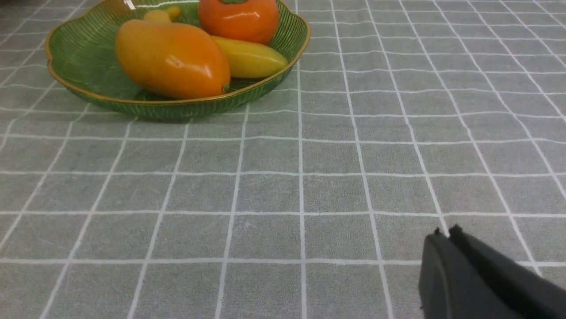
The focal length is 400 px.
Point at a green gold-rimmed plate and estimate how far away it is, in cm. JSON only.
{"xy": [84, 53], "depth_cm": 40.6}
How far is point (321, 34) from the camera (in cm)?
48.1
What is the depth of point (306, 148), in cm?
32.8
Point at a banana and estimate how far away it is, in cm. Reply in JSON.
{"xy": [250, 58], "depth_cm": 37.9}
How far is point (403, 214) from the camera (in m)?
0.278
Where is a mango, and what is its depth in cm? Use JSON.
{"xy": [172, 60], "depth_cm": 33.0}
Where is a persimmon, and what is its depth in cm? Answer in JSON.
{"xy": [239, 19], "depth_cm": 39.8}
